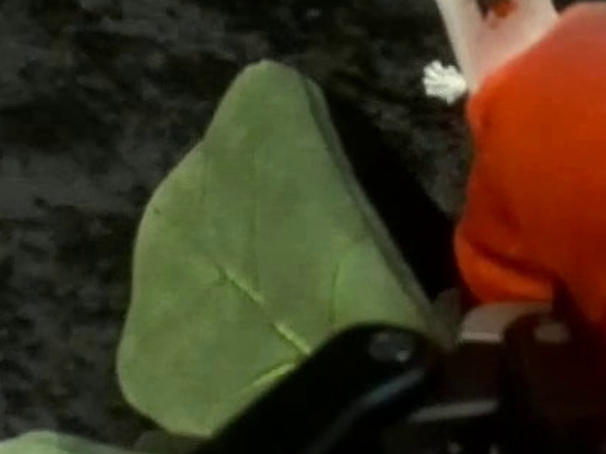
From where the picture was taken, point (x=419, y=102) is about 0.20 m away.
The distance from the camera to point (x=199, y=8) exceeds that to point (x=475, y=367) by 0.08 m.
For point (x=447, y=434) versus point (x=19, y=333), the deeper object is point (x=19, y=333).
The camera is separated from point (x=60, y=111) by 0.22 m.
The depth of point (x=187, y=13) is 0.21 m.
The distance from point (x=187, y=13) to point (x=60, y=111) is 0.03 m.
